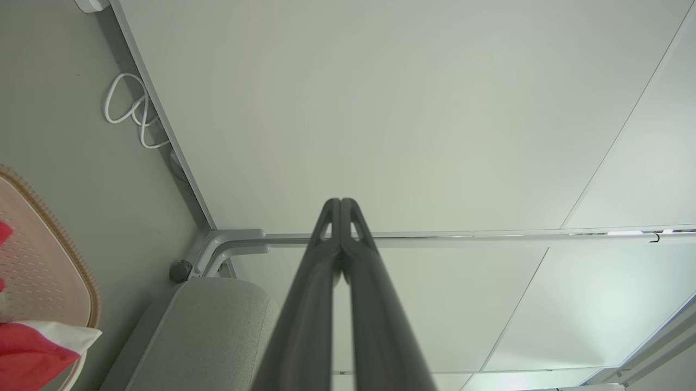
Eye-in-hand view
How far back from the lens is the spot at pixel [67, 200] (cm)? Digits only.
49.4
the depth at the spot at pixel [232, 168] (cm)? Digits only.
77.2
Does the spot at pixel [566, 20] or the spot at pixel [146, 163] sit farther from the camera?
spot at pixel [146, 163]
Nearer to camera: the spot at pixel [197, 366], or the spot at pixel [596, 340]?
spot at pixel [197, 366]
